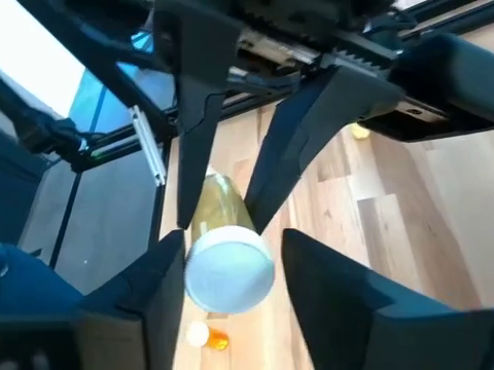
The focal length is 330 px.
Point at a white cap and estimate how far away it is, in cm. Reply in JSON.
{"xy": [228, 270], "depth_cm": 9.9}
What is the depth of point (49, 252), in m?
2.072
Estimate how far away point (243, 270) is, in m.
0.099
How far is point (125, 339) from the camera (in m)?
0.050
